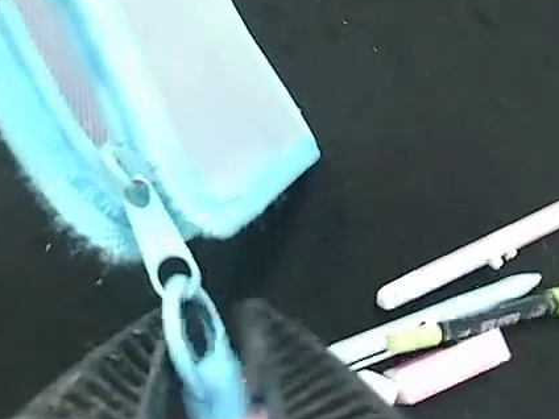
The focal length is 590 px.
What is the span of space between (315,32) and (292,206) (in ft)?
0.32

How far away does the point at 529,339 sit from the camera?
0.999ft

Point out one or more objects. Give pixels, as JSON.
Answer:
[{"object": "pouch", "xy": [169, 49]}, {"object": "zipper slider", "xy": [139, 194]}]

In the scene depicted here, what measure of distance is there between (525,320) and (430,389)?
0.07 metres

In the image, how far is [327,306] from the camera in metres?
0.28

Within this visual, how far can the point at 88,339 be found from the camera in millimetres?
250

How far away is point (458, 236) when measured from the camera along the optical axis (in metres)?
0.31

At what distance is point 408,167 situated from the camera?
1.020 ft

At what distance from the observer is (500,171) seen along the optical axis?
1.066ft

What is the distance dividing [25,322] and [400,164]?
19.4 cm

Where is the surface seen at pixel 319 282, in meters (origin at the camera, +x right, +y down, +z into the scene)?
(0.019, 0.035, 0.283)

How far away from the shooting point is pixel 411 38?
332 millimetres

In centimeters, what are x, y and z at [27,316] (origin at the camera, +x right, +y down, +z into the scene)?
(-10.6, 4.5, 24.6)

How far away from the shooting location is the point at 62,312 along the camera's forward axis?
25.0 cm

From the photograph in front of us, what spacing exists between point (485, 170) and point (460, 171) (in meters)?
0.01
